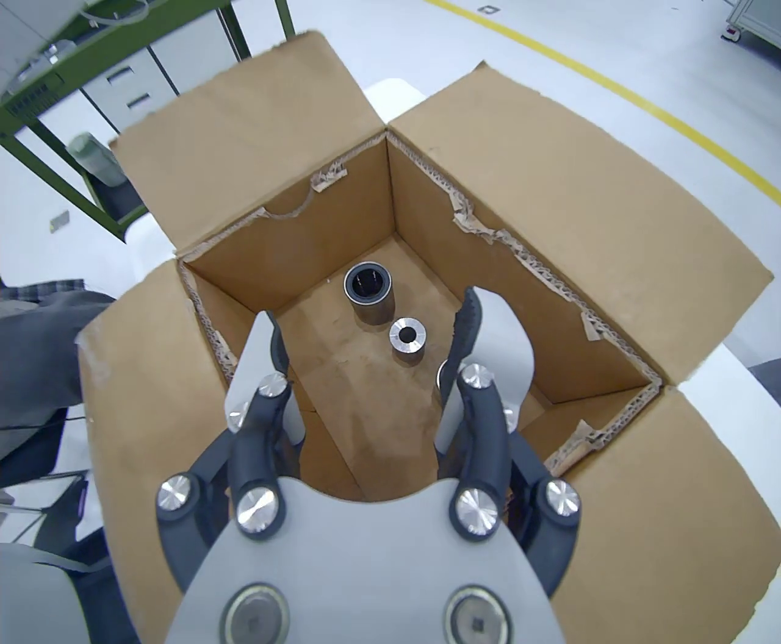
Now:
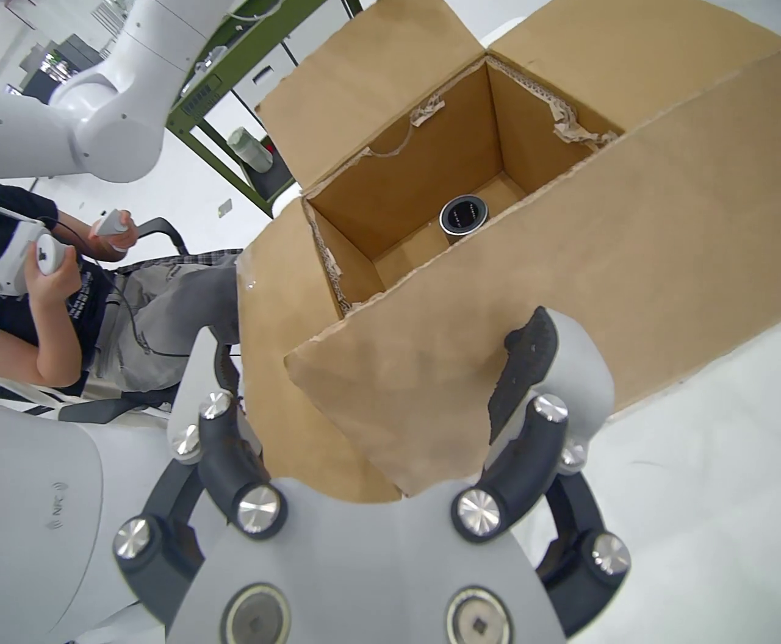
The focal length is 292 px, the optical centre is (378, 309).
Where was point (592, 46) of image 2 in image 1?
[483, 145]
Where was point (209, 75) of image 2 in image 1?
[48, 73]
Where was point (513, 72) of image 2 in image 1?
[413, 153]
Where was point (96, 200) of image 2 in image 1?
out of view
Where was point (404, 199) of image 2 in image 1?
[301, 259]
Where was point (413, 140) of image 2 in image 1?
[313, 204]
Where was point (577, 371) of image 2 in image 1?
moved
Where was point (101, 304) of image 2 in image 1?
out of view
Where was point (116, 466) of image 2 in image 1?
out of view
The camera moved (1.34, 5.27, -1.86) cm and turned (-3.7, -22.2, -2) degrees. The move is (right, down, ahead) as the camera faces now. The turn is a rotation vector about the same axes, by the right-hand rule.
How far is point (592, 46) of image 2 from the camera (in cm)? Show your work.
Match in image 1: (483, 145)
Lens distortion: too large to triangulate
Depth ≈ 20.0 cm
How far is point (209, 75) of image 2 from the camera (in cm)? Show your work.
Match in image 1: (48, 73)
Lens distortion: too large to triangulate
Depth ≈ 58.4 cm
